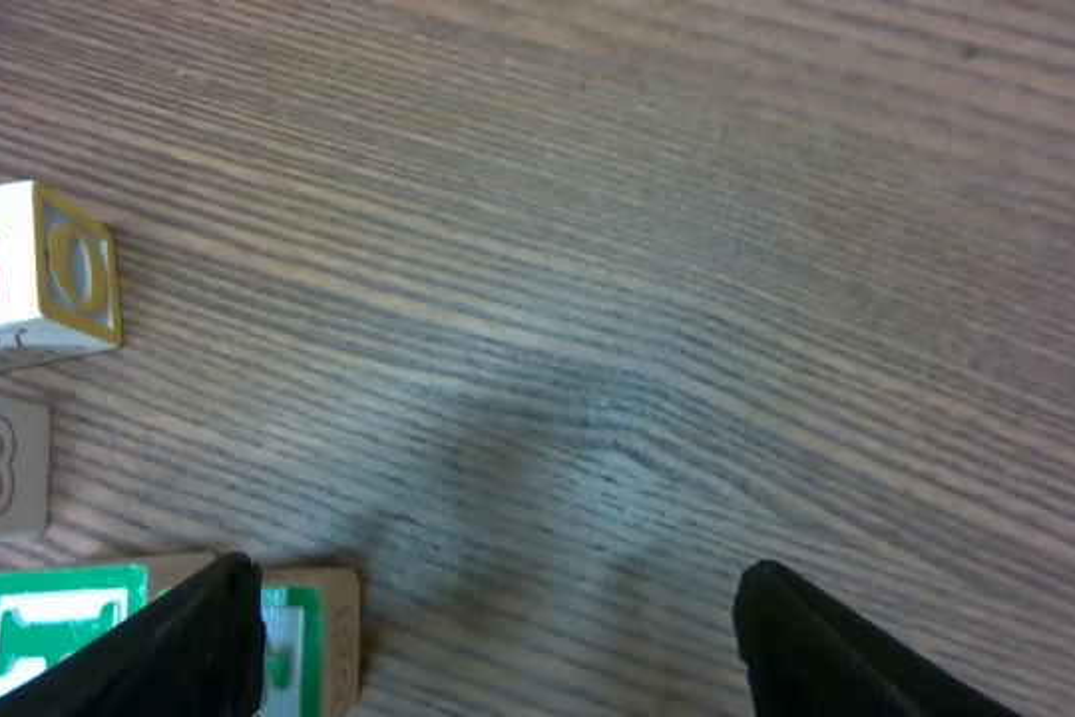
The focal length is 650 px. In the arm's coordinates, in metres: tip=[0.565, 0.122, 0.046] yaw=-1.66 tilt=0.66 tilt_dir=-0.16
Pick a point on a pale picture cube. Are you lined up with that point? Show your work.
Pale picture cube: pixel (0, 277)
Where the gripper would land if it went straight down: (504, 565)
Error right in the image ≈ -0.098 m
Error up in the image ≈ 0.054 m
Image right, in the arm's axes = (cos(yaw), sin(yaw)) = (cos(-1.66), sin(-1.66)) = (-0.089, -0.996)
Image up, in the arm's axes = (-sin(yaw), cos(yaw)) = (0.996, -0.089)
Move = error right * image right + error up * image up = -0.098 * (-0.089, -0.996) + 0.054 * (0.996, -0.089) = (0.063, 0.093) m
Goal = tip + move = (0.565, 0.122) + (0.063, 0.093) = (0.628, 0.215) m
Distance to move = sqrt(0.063^2 + 0.093^2) = 0.112 m
Lined up (within 0.02 m)? 0.112 >= 0.02, so no
